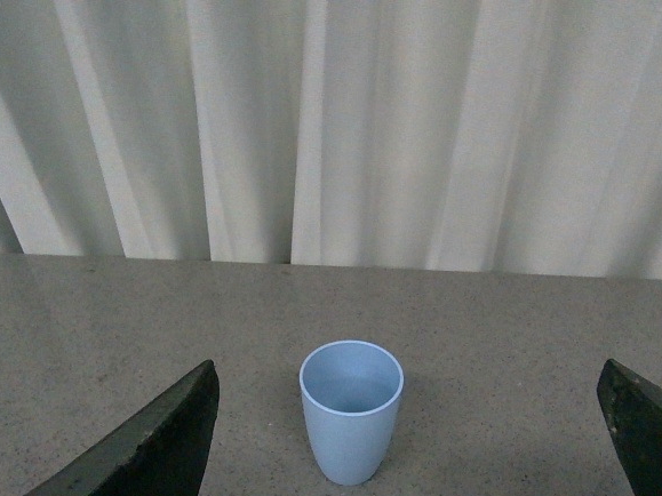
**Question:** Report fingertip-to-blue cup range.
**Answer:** about 29.9 centimetres

